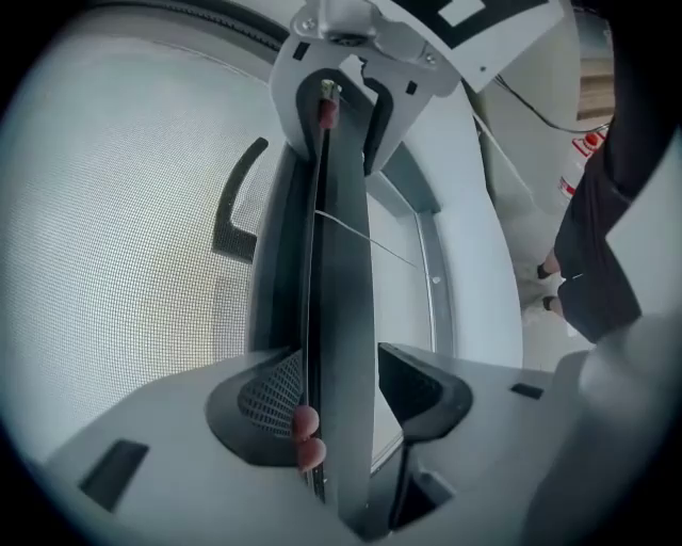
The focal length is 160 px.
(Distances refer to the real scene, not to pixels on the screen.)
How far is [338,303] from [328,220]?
61 millimetres

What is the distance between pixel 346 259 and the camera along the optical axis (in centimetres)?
12.0

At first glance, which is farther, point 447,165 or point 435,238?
point 435,238

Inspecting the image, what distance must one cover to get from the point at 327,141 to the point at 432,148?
20.28 inches

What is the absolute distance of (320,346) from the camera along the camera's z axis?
0.319ft

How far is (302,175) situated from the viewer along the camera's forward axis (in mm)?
115

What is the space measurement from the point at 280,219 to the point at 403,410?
13.2 cm

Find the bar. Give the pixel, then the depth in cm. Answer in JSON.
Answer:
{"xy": [342, 278], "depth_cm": 11.6}

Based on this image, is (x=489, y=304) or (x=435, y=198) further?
(x=435, y=198)

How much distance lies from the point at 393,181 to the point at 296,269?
603 mm

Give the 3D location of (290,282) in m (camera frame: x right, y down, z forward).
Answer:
(-0.033, 0.007, 0.099)

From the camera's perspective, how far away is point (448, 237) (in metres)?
0.633

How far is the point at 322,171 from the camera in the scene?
122 millimetres

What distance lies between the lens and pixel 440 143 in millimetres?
392

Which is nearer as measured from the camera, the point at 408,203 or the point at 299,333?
the point at 299,333

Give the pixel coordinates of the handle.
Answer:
(224,223)

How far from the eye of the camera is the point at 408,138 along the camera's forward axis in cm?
40.0

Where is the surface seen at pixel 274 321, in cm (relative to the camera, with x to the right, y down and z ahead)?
(-4.0, 3.0, 8.9)

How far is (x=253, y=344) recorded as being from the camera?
0.077 m
